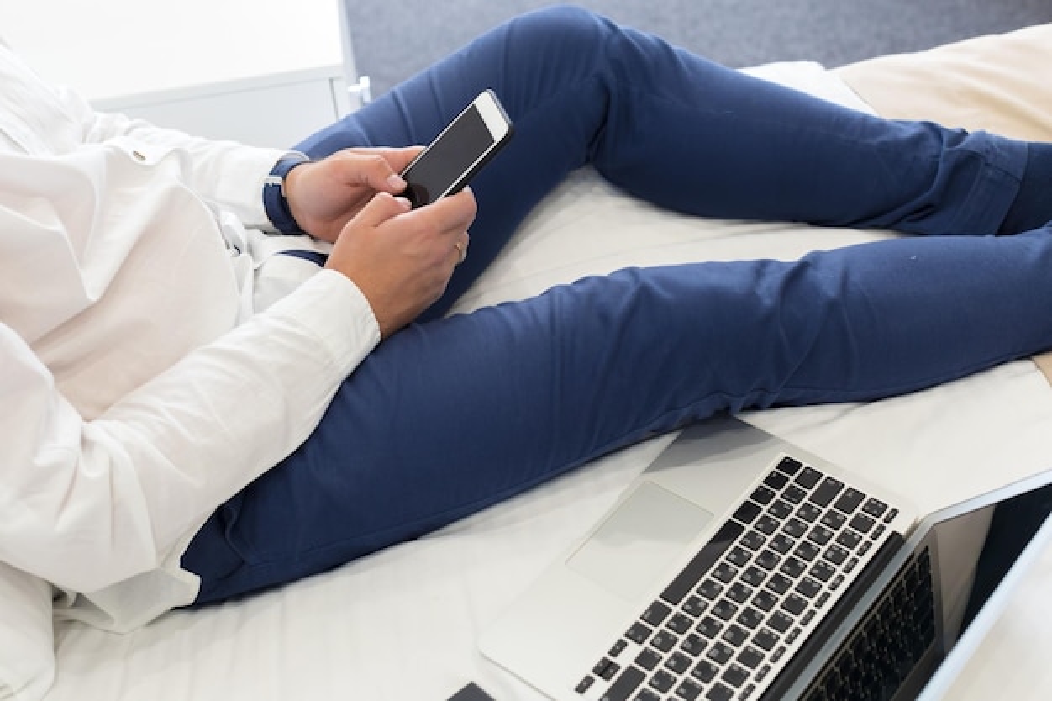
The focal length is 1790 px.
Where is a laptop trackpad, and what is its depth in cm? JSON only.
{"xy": [639, 540], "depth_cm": 139.4}
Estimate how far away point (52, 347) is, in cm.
134.1
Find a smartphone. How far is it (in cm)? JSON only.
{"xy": [457, 152], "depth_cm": 144.6}
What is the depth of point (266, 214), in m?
1.570
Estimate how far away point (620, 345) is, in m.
1.418
